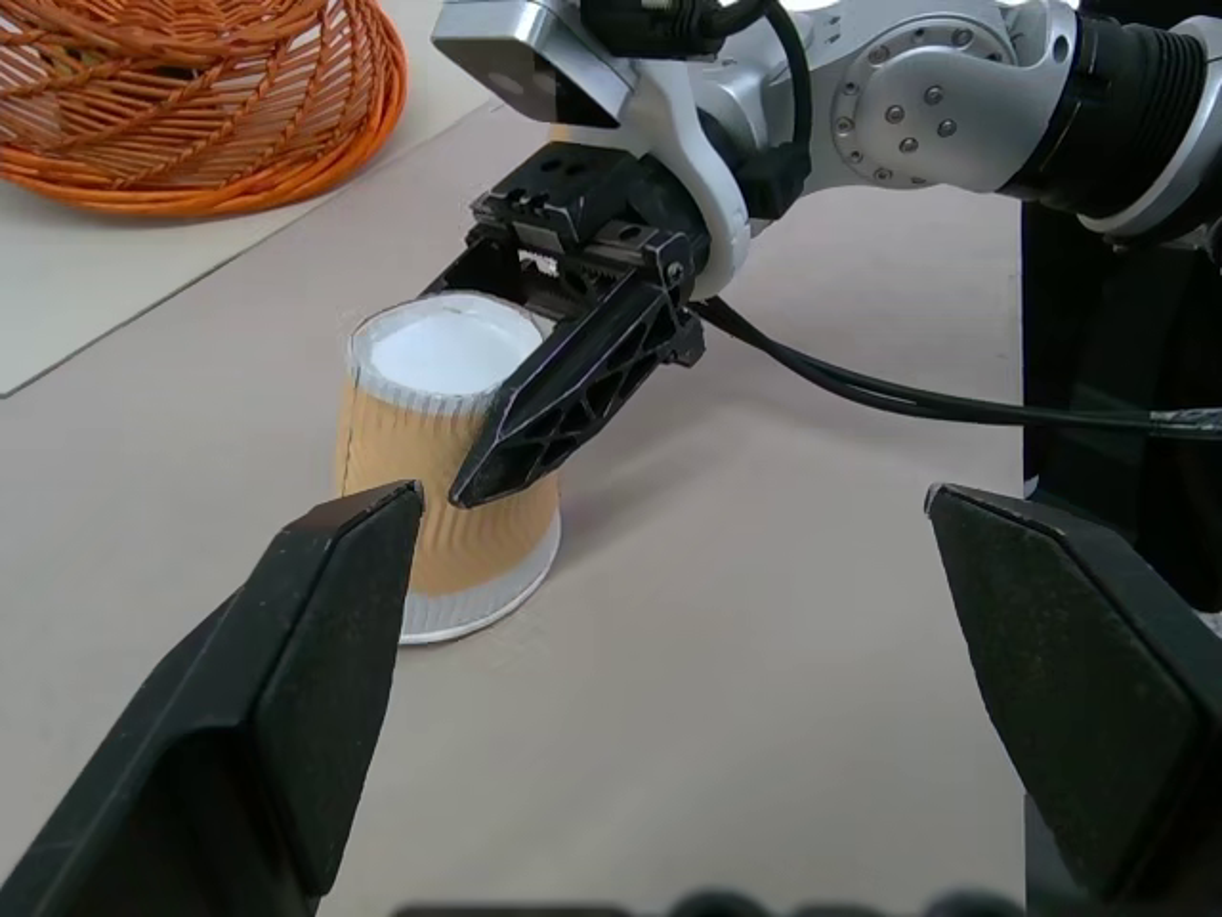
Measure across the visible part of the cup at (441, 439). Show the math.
Actual span ≈ 9.8 cm
Opposite edges: (425, 301), (465, 635)
Span in pixels = sqrt((465 - 425)^2 + (635 - 301)^2) = 336 px
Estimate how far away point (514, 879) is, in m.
0.181
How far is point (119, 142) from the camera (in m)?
0.369
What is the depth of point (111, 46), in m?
0.353
